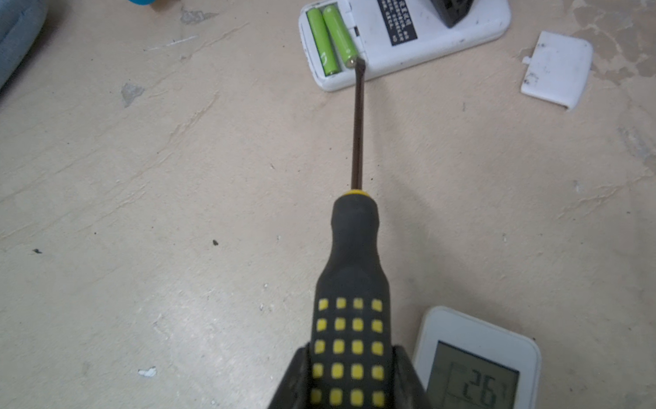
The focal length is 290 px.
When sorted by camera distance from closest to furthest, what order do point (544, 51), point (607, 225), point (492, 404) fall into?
point (492, 404), point (607, 225), point (544, 51)

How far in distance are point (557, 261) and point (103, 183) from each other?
274mm

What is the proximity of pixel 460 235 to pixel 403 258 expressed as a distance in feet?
0.12

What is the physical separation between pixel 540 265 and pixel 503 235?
2.3 centimetres

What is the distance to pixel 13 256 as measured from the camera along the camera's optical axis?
0.630 feet

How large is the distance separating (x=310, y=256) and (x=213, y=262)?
5.6cm

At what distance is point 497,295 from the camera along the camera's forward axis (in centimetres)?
15.3

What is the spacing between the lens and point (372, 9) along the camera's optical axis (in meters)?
0.18

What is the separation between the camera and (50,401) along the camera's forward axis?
0.550ft

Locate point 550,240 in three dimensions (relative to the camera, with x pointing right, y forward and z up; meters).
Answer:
(0.124, 0.156, -0.019)

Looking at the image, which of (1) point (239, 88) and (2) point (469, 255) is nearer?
(2) point (469, 255)

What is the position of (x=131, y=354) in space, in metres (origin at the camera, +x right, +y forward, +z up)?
(-0.105, 0.169, -0.076)

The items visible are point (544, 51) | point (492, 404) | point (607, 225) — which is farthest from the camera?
point (544, 51)

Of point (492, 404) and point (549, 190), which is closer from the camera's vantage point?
point (492, 404)

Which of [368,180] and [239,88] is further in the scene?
[239,88]

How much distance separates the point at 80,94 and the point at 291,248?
0.18 meters

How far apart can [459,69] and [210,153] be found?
6.72 inches

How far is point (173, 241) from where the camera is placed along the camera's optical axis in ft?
0.60

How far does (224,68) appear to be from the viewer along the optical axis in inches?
8.29

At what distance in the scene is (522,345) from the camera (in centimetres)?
13.1

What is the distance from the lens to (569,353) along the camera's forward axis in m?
0.14

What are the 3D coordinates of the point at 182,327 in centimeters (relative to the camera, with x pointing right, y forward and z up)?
(-7.9, 16.9, -6.3)

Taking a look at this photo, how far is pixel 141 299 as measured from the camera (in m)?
0.18
